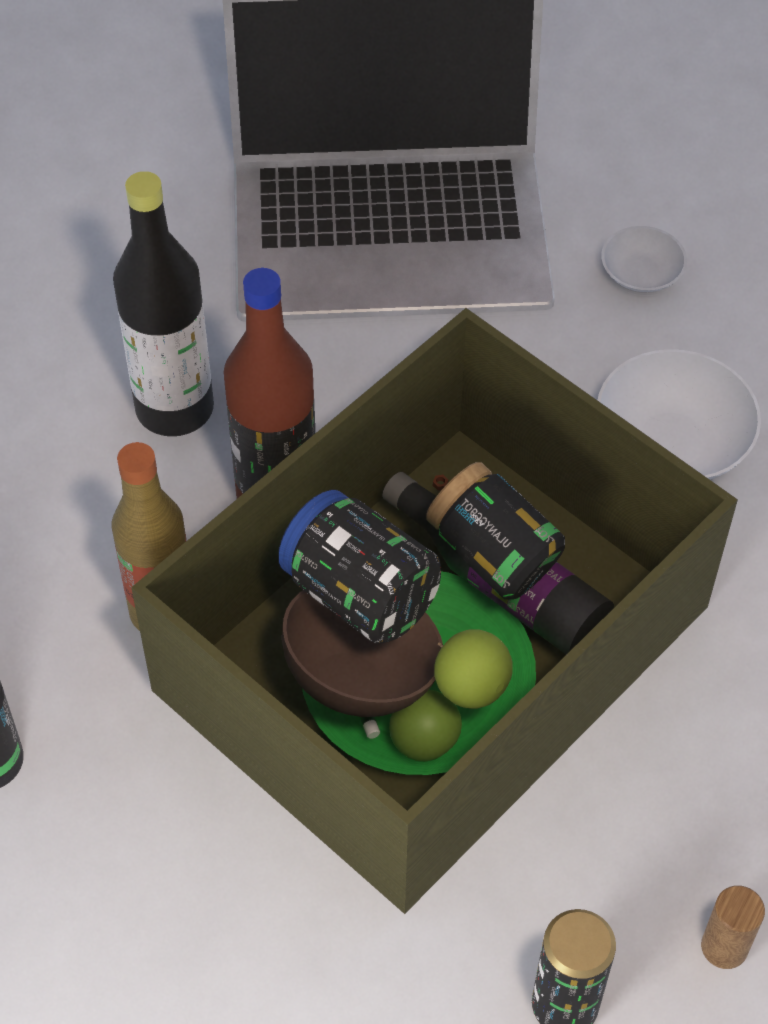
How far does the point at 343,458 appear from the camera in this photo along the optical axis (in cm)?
165.4

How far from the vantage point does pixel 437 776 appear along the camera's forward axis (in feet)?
5.276

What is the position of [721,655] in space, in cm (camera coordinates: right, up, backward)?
(29.8, -12.7, -167.9)

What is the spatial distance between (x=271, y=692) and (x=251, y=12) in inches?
27.12

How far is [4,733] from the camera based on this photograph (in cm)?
155.1

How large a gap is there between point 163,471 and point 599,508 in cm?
40.9

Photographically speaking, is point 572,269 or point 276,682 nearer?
point 276,682

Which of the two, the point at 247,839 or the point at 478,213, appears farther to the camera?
the point at 478,213

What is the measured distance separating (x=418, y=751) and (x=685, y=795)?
0.232 metres

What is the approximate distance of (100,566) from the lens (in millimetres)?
1728

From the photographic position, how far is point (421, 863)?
4.889 ft

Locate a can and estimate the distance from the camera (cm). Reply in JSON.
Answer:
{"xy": [573, 968], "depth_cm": 137.7}

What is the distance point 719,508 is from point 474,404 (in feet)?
0.961

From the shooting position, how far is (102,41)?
211.8 centimetres

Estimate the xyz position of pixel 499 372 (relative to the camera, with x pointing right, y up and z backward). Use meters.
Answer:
(0.103, 0.124, -1.694)

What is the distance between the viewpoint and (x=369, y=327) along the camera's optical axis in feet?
6.193

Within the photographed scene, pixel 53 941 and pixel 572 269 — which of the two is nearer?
pixel 53 941

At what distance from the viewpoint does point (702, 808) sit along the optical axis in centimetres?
159.6
